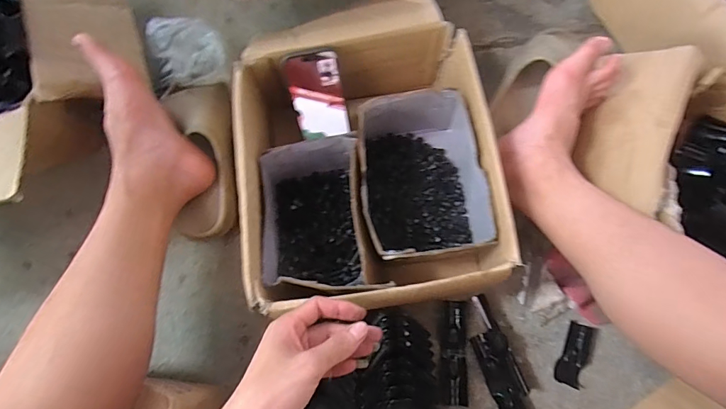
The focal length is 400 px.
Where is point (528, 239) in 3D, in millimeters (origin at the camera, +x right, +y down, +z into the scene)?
(236, 50, 555)

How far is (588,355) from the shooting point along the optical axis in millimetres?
519

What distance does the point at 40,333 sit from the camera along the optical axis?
0.38 meters

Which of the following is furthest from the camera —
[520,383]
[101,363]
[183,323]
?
[183,323]

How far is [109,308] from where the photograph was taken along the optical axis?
16.47 inches

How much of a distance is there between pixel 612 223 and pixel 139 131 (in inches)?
21.68

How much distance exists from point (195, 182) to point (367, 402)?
351 mm

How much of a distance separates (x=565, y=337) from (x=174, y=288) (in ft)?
1.77

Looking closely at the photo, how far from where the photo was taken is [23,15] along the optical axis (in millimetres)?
514

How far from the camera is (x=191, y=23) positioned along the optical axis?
1.920 feet

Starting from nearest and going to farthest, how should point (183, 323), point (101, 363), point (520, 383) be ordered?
point (101, 363), point (520, 383), point (183, 323)

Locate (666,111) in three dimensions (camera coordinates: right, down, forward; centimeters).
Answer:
(37.3, -11.4, 47.2)

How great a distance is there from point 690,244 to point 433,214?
285 mm

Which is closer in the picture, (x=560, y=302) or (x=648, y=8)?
(x=560, y=302)

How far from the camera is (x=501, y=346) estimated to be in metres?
0.52

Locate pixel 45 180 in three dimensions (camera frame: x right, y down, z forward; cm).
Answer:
(-44.4, -3.4, 57.1)

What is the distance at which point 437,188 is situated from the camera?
0.57 metres

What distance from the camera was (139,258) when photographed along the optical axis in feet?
1.51

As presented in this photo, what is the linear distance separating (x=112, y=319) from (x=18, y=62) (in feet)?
1.16

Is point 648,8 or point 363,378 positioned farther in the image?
point 648,8

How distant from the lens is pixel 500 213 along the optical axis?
45.1cm

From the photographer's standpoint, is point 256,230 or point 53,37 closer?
point 256,230

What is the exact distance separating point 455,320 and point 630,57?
17.45 inches
